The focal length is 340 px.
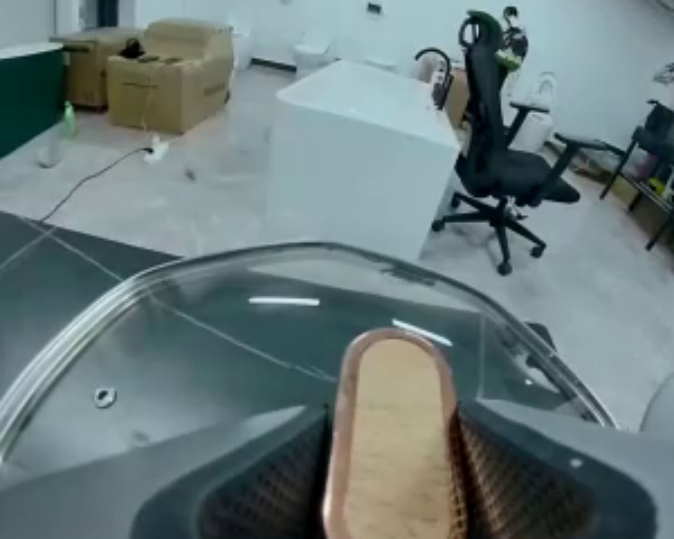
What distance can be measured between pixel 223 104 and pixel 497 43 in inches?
89.20

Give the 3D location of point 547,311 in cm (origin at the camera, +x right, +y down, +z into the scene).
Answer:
(100.9, 21.9, 144.0)

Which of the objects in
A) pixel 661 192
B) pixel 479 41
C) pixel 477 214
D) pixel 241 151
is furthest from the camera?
pixel 661 192

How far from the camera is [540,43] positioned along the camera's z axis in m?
3.315

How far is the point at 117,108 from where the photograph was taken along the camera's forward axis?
2.003 m

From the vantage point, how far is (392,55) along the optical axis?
12.671ft

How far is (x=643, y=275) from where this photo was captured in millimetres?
1898

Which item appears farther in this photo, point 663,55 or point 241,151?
point 663,55

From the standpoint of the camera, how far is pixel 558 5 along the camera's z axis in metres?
2.951

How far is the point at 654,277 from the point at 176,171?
3348 millimetres

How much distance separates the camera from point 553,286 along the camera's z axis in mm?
1594

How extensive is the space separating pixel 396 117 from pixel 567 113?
413.3cm

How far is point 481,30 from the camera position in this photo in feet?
3.736

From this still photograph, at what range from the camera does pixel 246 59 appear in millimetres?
3921

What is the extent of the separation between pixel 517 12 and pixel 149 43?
411.9 centimetres

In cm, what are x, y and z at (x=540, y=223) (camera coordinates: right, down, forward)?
(145.0, -31.9, 212.7)

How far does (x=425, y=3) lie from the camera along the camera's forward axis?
337.0cm

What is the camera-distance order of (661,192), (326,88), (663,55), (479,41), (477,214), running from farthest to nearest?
(663,55)
(661,192)
(477,214)
(326,88)
(479,41)

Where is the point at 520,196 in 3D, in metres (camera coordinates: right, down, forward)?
(0.873, -0.347, 1.440)

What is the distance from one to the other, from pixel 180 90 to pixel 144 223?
105.7 centimetres

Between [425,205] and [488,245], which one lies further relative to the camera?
[488,245]

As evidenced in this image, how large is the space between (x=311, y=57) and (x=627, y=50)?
4.324 m
